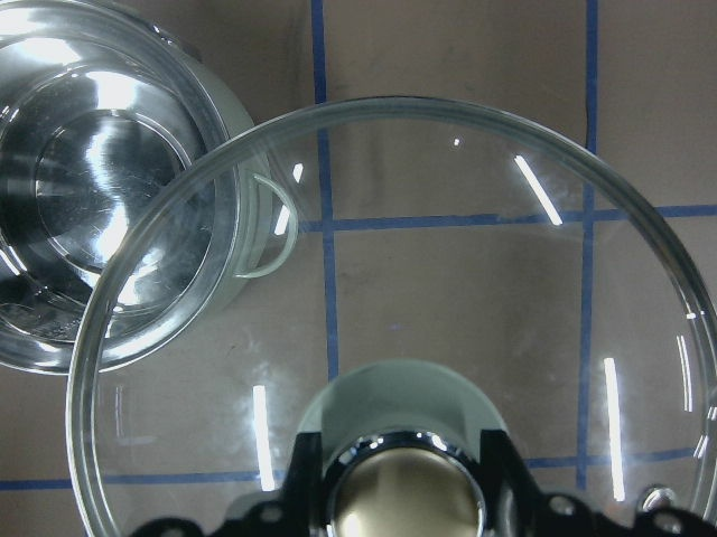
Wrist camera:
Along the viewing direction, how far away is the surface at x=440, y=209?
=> Close to 18.4 inches.
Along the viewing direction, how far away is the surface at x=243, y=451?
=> Close to 19.4 inches.
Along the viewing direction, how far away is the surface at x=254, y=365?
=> Close to 19.0 inches.
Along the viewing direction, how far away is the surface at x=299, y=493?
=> Close to 4.7 inches.
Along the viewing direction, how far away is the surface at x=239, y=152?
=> Close to 7.8 inches.
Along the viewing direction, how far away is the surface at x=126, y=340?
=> Close to 13.8 inches.
